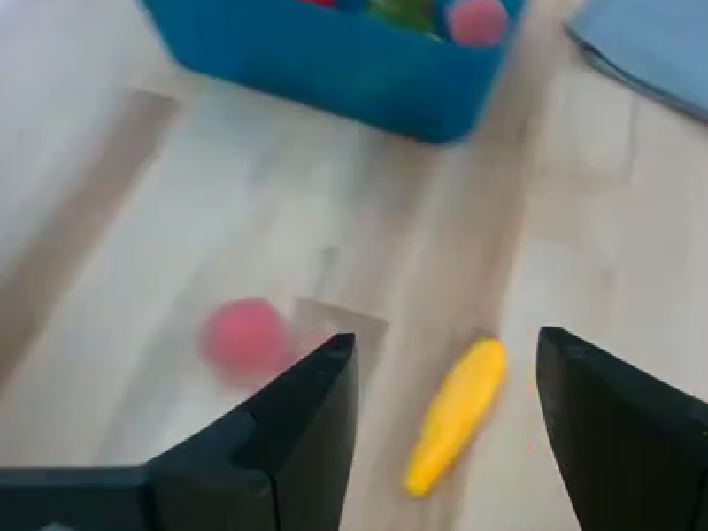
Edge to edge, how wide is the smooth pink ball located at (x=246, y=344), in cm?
3.1 centimetres
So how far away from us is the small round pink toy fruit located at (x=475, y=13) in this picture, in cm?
29.0 centimetres
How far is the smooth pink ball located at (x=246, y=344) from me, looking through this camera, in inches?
8.0 inches
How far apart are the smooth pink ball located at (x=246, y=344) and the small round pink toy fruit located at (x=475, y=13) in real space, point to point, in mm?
200 millimetres
